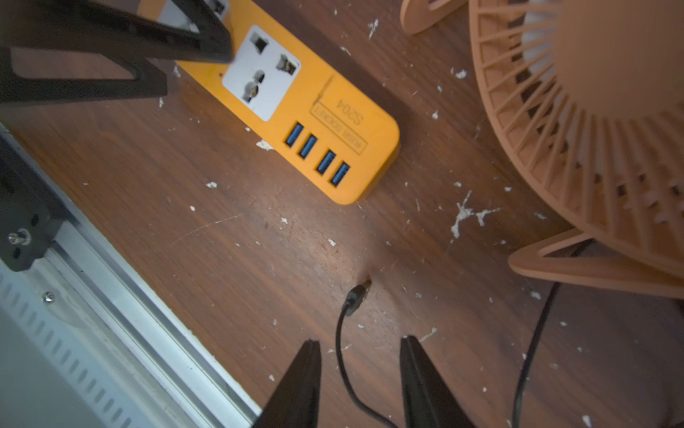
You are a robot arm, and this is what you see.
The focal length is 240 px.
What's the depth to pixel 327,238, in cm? 15.9cm
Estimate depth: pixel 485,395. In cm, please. 15.1cm
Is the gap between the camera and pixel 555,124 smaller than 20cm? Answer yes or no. yes
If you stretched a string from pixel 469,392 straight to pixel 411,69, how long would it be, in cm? 19.0cm
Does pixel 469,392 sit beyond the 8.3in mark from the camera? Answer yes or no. no
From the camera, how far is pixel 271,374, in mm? 178mm
